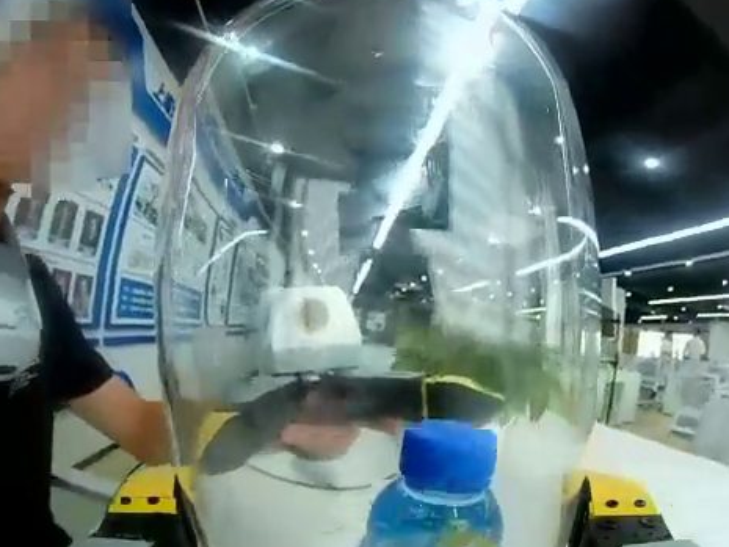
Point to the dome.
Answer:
[380,242]

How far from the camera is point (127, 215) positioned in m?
1.731

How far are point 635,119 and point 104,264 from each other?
3.794m

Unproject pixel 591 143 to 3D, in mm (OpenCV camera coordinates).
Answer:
(1908, -1198, 2221)

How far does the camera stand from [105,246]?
1536mm

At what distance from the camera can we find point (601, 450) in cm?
60.4

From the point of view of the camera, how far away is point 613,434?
71.9cm

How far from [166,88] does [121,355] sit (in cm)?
191.4

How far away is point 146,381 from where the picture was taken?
205.5 centimetres

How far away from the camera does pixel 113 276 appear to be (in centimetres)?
164.4

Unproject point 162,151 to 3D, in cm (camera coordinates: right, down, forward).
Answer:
(-151.1, -95.9, 204.3)

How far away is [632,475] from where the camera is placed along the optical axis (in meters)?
0.425

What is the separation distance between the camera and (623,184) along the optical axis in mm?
2444
